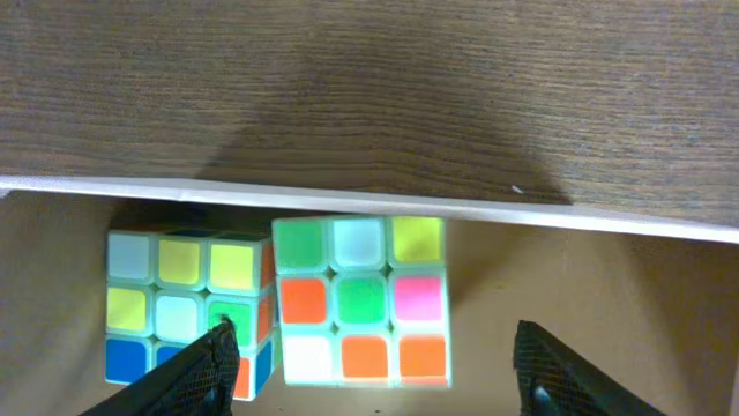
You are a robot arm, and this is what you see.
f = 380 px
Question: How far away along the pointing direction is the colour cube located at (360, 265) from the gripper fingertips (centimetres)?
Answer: 3.1 centimetres

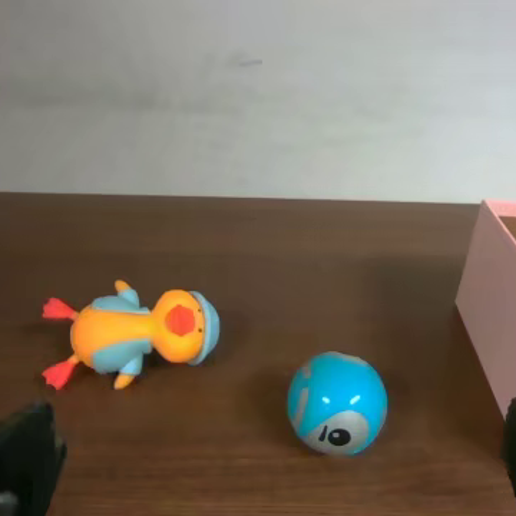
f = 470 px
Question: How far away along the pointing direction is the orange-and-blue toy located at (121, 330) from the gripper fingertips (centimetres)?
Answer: 18.8 centimetres

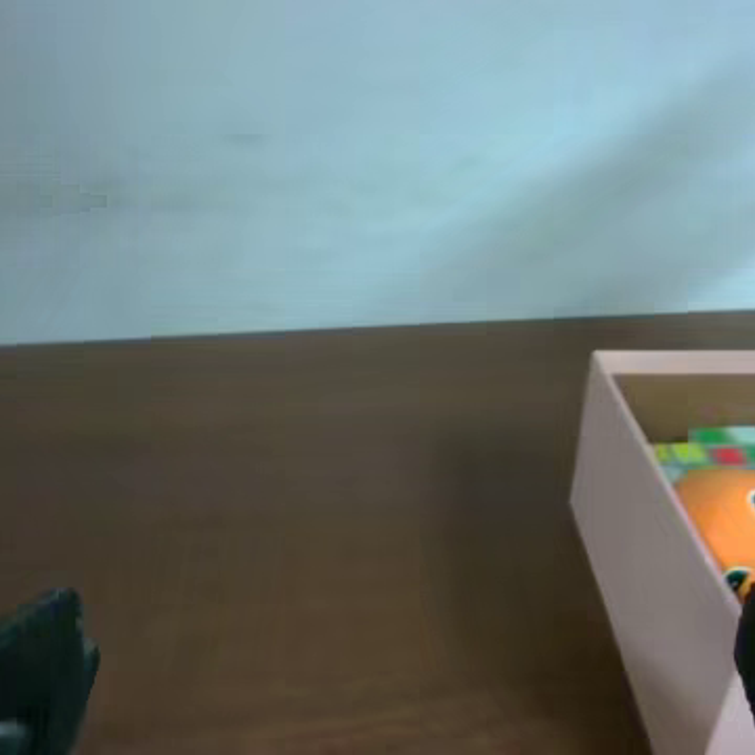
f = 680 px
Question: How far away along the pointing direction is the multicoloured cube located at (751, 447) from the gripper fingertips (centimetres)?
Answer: 23.8 centimetres

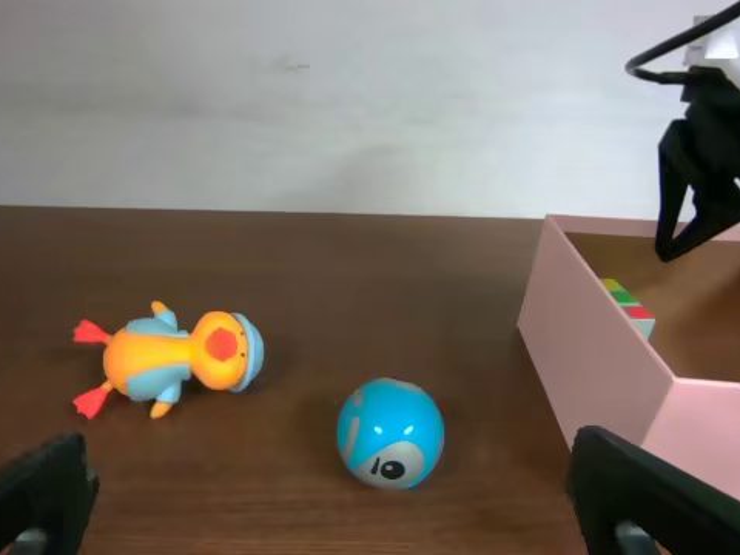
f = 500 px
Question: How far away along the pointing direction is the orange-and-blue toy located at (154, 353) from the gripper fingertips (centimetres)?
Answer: 18.8 centimetres

